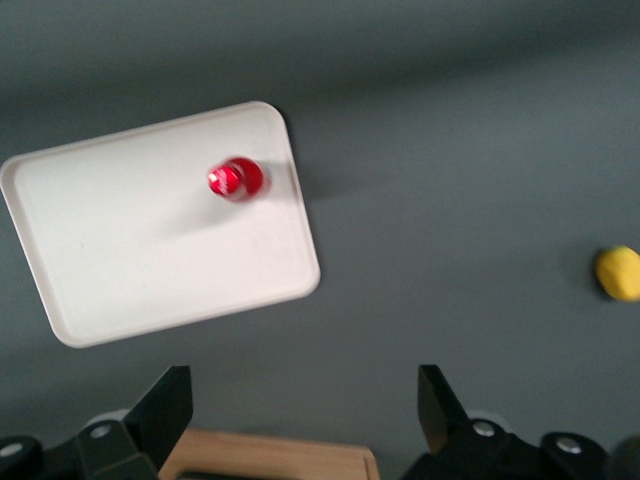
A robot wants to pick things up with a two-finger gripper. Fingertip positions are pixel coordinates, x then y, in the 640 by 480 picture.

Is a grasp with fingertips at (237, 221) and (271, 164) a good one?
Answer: No

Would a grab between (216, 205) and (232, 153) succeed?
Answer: Yes

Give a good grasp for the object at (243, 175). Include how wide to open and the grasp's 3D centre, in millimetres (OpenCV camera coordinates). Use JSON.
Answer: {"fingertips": [[205, 198], [256, 160]], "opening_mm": 61, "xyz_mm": [-89, -58, 367]}

